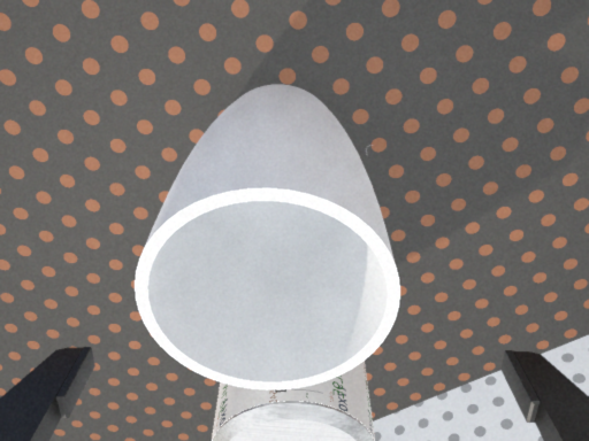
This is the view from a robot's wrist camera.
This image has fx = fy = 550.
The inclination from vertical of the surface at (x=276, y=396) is 1 degree.
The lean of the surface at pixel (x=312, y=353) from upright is 0 degrees.
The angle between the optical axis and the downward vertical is 33 degrees.
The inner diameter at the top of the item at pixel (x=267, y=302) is 0.075 m.
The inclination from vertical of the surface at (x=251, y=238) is 7 degrees.
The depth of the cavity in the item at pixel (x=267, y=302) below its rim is 0.117 m.
